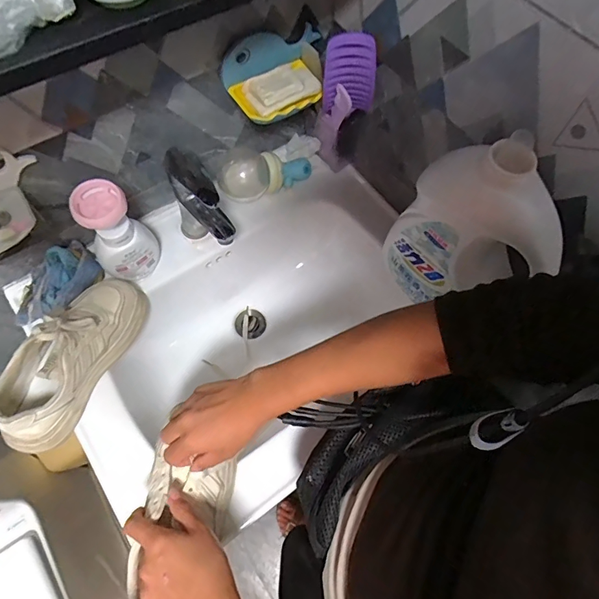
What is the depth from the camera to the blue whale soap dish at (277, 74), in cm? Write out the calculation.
Edge pixels: (219, 74), (322, 74)
Physical size across the view: about 14.3 cm
Apparent size = 322 - 219 = 103 px
Focal length: about 410 px
Depth = focal length * physical size / apparent size = 410 * 14.3 / 103 = 56.9 cm
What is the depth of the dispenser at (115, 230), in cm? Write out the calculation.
Edge pixels: (80, 183), (147, 276)
Physical size across the view: about 16.0 cm
Apparent size = sqrt((147 - 80)^2 + (276 - 183)^2) = 115 px
Depth = focal length * physical size / apparent size = 410 * 16.0 / 115 = 57.0 cm
